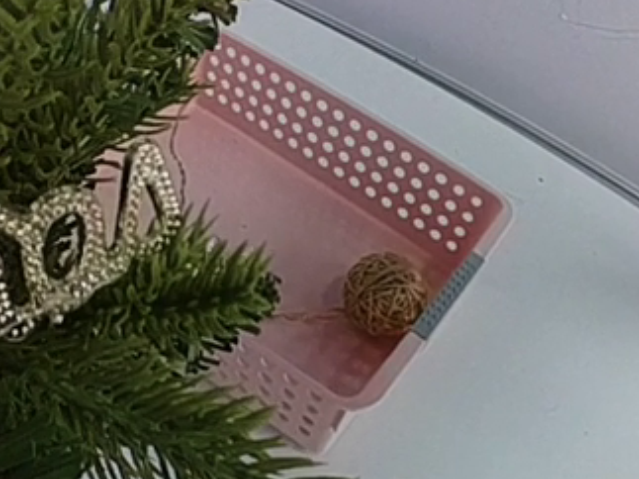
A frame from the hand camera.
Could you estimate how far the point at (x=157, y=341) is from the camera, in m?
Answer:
0.102 meters.
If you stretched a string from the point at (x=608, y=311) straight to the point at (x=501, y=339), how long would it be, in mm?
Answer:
111 millimeters.
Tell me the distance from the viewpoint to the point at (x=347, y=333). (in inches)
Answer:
17.7 inches.
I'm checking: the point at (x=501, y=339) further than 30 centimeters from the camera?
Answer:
Yes.
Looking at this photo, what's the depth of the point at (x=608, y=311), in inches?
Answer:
20.2 inches.
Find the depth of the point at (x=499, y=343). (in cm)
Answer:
47.3 centimeters.
